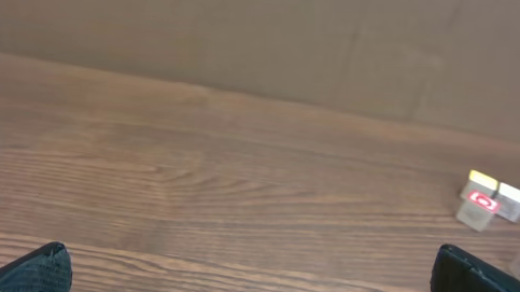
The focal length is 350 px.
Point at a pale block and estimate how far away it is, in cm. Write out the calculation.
Location: (511, 197)
Edges: (505, 217), (516, 189)
Size in the image = √((516 - 505)² + (217 - 189)²) = 30 px
True size ≈ 3.7 cm
Distance = focal length × true size / size in the image = 350 × 3.7 / 30 = 43.2 cm
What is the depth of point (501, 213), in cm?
42.5
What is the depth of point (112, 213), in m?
0.324
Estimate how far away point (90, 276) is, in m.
0.266
